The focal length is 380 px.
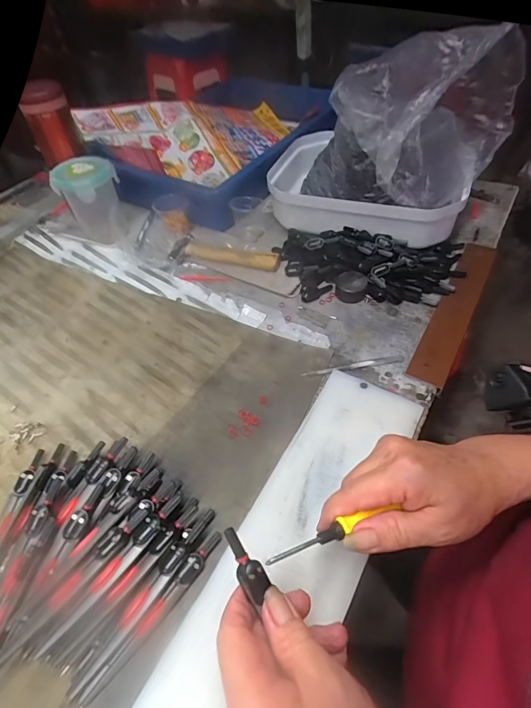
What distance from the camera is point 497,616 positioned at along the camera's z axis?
0.247m

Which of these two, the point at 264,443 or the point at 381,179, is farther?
the point at 381,179

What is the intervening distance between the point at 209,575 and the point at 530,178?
2251 mm

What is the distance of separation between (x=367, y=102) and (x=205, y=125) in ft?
1.359

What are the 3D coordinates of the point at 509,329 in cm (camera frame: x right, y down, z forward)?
(85.9, -8.7, 134.1)

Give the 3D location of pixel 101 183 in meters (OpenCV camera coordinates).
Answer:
(-0.229, -0.239, 0.534)

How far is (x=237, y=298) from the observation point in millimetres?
495

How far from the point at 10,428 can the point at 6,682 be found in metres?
0.213

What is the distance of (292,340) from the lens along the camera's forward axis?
43.5cm

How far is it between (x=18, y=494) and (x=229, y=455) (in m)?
0.184

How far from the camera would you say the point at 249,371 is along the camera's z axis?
0.411 meters

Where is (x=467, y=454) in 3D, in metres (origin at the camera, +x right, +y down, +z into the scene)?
(0.135, 0.067, 0.254)

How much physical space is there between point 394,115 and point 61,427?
19.11 inches

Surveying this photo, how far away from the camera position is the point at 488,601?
10.29 inches

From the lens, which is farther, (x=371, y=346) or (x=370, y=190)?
(x=370, y=190)

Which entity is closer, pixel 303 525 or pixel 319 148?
pixel 303 525

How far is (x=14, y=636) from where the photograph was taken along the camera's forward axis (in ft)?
0.831

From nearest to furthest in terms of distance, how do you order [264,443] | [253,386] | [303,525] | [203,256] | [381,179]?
[303,525]
[264,443]
[253,386]
[381,179]
[203,256]

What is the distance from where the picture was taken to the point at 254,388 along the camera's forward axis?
15.69 inches

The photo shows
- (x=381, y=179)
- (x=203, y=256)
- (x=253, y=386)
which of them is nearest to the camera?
(x=253, y=386)

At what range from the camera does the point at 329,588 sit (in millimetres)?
265

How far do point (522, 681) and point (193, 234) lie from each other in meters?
0.578

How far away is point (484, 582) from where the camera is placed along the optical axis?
27.4cm
